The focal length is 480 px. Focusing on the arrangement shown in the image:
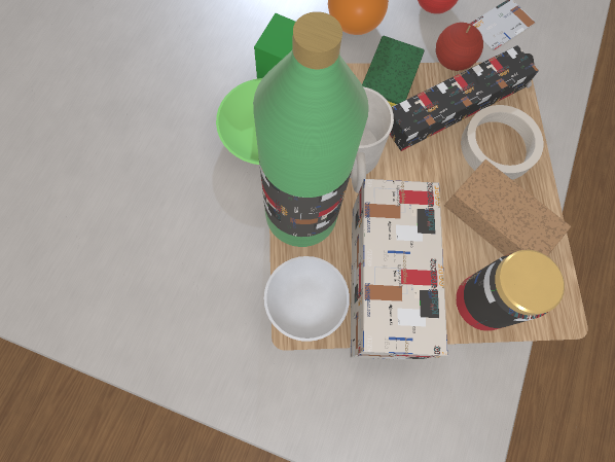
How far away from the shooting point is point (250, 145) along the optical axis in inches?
23.76

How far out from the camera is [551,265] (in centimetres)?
44.7

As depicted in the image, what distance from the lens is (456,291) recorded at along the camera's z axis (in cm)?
56.0

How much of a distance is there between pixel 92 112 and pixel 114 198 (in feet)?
0.414

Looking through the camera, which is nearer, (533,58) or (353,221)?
(353,221)

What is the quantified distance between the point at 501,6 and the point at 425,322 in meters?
0.510

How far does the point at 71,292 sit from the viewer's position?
1.773ft

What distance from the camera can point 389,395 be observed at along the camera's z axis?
1.708ft

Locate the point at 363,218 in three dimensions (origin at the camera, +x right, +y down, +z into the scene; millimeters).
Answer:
(57, -12, 484)

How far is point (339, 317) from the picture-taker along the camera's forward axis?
52.4cm

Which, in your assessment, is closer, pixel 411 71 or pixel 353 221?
pixel 353 221

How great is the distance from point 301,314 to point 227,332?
8.6cm

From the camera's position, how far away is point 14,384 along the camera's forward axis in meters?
1.076

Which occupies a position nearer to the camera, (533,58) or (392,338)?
(392,338)

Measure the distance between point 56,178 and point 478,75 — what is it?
21.50 inches

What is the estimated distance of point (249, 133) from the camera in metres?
0.609

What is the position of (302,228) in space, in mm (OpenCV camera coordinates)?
(-5, -2, 504)
